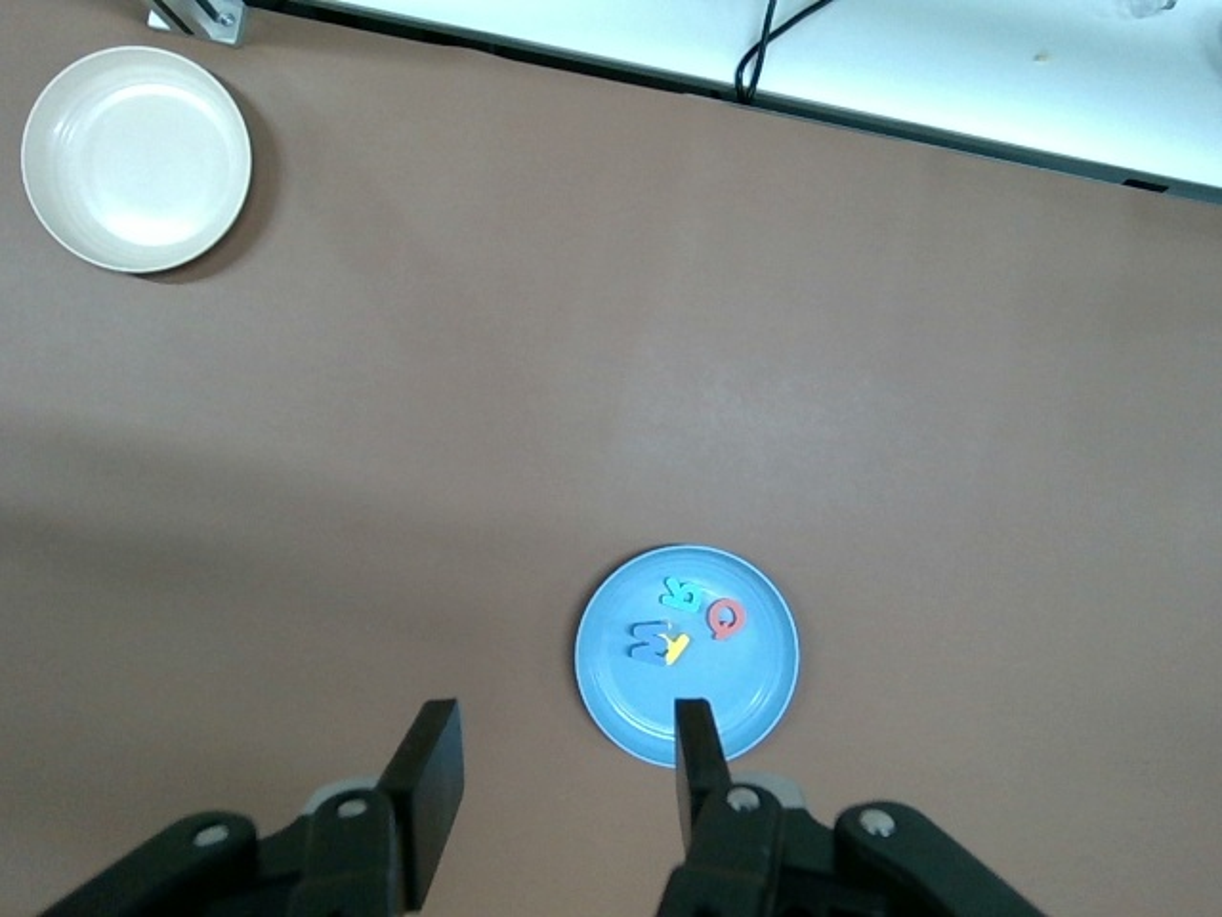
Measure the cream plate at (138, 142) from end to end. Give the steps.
True size ≈ 20.9 cm
Endpoints: (55, 78), (217, 240)
Size in pixels = √((217 - 55)² + (240 - 78)²) = 229 px
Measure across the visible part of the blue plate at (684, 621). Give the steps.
True size ≈ 19.7 cm
Endpoints: (577, 667), (797, 640)
Size in pixels = √((797 - 577)² + (667 - 640)²) = 222 px
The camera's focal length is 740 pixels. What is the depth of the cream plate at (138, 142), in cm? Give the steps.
Depth = focal length × true size / size in pixels = 740 × 20.9 / 229 = 67.5 cm
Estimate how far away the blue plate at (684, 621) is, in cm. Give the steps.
Depth = focal length × true size / size in pixels = 740 × 19.7 / 222 = 65.7 cm
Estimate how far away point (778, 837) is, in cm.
10.7
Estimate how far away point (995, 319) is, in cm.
67.6
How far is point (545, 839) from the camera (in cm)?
67.1
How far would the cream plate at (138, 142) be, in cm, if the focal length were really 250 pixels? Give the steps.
Depth = focal length × true size / size in pixels = 250 × 20.9 / 229 = 22.8 cm
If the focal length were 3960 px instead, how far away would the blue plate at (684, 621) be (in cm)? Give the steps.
Depth = focal length × true size / size in pixels = 3960 × 19.7 / 222 = 351.4 cm
